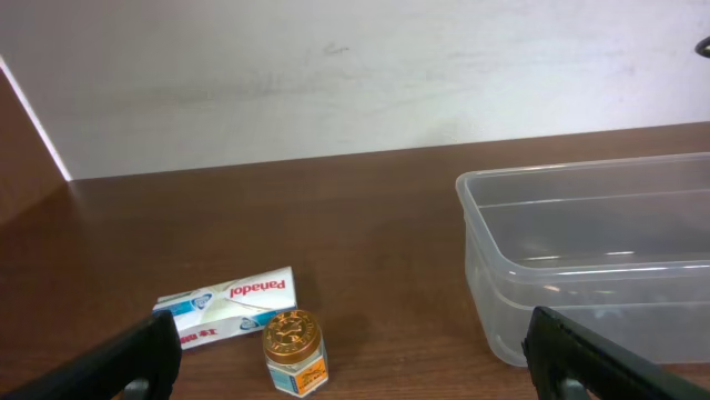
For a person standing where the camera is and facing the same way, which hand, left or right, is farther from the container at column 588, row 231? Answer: left
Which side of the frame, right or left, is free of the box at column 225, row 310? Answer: right
